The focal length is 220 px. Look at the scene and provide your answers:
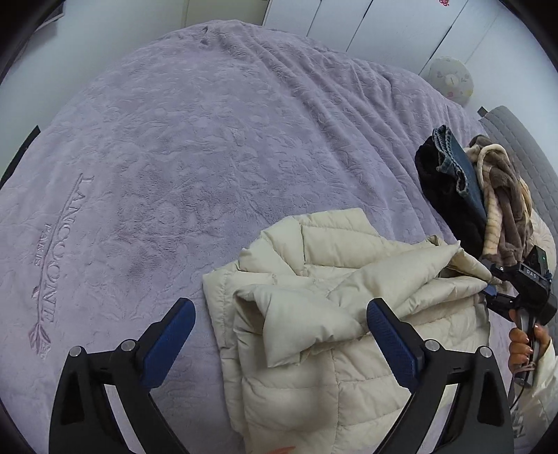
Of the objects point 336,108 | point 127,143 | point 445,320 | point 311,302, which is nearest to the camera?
point 311,302

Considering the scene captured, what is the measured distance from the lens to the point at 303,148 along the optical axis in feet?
1.04

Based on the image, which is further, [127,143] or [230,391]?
[127,143]

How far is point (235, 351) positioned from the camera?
148 millimetres

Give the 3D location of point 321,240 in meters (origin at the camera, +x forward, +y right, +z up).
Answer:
(0.209, 0.040, -0.003)

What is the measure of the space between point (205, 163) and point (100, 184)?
0.14 m

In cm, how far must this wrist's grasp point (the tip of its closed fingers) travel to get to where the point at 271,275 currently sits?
4.1

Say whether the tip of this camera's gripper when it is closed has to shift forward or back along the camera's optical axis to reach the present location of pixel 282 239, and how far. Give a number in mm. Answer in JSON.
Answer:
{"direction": "forward", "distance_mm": 66}

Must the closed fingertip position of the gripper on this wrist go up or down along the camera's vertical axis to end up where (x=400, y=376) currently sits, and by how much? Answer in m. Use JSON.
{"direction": "down", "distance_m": 0.021}

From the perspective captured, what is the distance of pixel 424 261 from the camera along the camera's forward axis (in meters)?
0.16

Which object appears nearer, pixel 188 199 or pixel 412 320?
pixel 412 320

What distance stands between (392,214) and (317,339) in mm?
257

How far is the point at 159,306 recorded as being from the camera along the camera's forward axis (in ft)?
0.54

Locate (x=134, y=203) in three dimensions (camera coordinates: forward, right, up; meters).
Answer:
(0.197, -0.162, 0.038)

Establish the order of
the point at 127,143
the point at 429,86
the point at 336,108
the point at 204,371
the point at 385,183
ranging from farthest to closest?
the point at 429,86, the point at 336,108, the point at 385,183, the point at 127,143, the point at 204,371

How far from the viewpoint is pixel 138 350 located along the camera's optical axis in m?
0.06

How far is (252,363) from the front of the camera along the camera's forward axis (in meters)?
0.14

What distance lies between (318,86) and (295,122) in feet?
0.74

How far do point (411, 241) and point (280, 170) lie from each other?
227 millimetres

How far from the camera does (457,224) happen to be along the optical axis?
34.5 centimetres

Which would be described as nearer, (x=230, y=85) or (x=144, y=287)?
(x=144, y=287)

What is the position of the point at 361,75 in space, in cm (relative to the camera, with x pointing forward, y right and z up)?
(51.0, 26.1, 52.4)

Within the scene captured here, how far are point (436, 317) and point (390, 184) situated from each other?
0.758ft

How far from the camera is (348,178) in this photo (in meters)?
0.31

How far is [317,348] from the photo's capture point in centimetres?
13.4

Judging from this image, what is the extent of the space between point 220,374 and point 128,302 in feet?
0.35

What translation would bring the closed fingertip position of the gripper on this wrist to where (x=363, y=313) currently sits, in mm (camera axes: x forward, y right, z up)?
(1, 57, -16)
